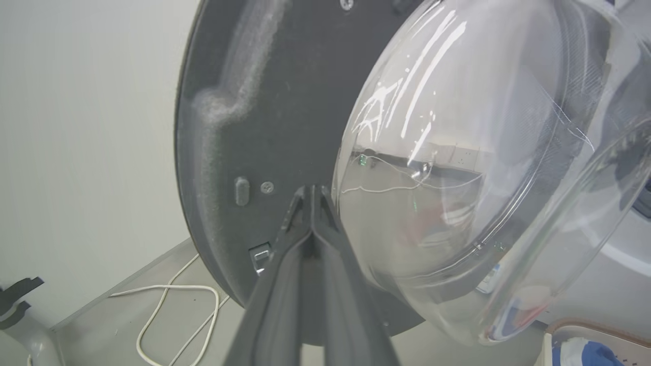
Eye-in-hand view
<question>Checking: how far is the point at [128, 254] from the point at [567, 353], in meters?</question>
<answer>About 1.046 m.</answer>
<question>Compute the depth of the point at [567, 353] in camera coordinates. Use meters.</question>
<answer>About 0.355 m.</answer>
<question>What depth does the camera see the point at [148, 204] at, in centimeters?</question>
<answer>About 73.6 cm.</answer>
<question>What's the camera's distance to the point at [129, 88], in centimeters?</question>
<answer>About 58.9 cm.</answer>
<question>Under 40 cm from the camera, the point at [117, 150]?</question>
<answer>No.</answer>
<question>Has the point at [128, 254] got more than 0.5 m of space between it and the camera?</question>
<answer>Yes.</answer>
